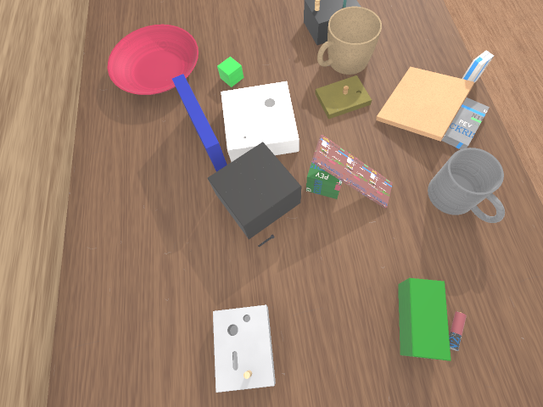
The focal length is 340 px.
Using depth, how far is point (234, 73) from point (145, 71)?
19 cm
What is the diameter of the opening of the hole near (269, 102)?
2 cm
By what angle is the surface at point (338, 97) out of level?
1 degree
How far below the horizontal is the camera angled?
67 degrees
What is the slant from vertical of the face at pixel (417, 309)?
90 degrees
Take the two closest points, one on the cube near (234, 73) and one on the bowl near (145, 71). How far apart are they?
4 cm
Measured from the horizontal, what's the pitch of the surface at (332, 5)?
0 degrees
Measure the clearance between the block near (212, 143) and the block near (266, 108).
1 cm
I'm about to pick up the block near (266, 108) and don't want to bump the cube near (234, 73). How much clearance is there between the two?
4 cm
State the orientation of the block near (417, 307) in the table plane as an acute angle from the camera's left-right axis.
84 degrees
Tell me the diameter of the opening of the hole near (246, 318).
1 cm
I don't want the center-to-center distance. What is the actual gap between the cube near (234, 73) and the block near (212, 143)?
8 cm
